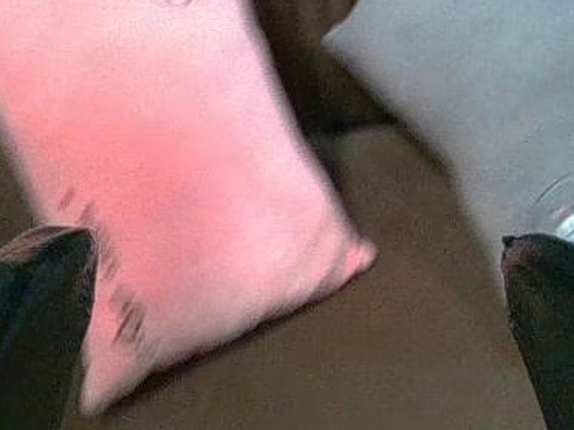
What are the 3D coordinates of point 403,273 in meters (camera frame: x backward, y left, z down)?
(-0.560, -0.102, 0.051)

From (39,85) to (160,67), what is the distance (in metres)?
0.09

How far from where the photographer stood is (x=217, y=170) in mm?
487

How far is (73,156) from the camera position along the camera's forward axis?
1.541ft

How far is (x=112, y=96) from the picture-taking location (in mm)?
468

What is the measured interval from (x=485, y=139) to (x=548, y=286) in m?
0.47

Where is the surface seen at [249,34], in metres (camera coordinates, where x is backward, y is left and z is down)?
(-0.515, 0.031, -0.150)

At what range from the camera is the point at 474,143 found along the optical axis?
0.55 meters

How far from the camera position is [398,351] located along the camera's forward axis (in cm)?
50.6

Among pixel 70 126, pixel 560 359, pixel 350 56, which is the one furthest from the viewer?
pixel 350 56

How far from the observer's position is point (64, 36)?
0.46 meters

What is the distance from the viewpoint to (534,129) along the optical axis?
509 millimetres

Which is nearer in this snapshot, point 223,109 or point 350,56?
point 223,109

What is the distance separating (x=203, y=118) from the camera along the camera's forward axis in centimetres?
48.5

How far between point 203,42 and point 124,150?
4.19 inches

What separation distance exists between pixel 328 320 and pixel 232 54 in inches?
9.20

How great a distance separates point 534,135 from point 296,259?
21.4cm

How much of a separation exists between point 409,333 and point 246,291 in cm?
13.6

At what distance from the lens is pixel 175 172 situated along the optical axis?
47.8 centimetres

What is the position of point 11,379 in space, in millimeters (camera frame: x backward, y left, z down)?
(-68, 31, 18)

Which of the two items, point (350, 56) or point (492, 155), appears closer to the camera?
point (492, 155)

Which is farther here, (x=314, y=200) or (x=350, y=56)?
(x=350, y=56)

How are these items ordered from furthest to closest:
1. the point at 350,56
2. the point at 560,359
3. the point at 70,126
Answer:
the point at 350,56, the point at 70,126, the point at 560,359
